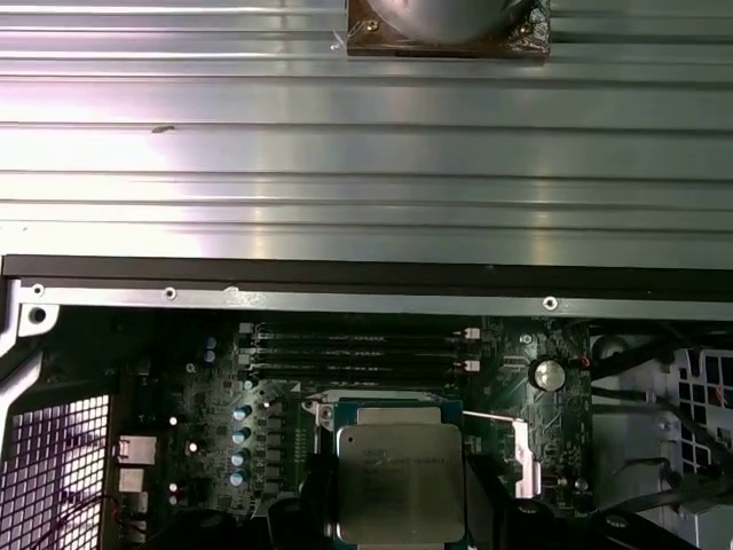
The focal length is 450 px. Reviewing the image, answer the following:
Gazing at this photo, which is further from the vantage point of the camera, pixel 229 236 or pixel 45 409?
pixel 229 236

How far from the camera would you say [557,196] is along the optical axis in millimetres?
347

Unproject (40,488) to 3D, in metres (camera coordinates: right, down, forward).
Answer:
(-0.157, 0.100, 0.216)

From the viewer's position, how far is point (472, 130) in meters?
0.35

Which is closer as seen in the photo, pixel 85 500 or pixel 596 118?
pixel 85 500

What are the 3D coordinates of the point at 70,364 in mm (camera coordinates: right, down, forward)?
(-135, 38, 205)

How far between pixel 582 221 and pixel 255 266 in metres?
0.28

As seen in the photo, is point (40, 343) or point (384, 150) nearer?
point (40, 343)

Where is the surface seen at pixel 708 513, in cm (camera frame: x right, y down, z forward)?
(16.5, 11.2, 21.6)

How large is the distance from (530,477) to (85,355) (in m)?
0.24

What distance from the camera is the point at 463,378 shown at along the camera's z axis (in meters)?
0.30

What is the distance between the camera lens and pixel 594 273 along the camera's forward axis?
0.538ft

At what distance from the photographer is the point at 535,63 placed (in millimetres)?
357

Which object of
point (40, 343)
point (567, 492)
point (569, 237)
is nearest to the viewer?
point (40, 343)

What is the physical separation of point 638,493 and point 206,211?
37.3 cm

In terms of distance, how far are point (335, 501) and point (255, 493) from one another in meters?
0.18

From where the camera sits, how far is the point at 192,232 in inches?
13.70

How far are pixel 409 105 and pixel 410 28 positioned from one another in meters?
0.06

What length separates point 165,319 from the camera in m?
0.32

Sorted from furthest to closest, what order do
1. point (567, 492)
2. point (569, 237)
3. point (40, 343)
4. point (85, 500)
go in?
point (569, 237) > point (567, 492) > point (85, 500) > point (40, 343)

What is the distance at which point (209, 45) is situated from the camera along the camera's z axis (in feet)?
1.19

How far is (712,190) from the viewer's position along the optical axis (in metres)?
0.34

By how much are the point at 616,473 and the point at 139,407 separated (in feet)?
1.08
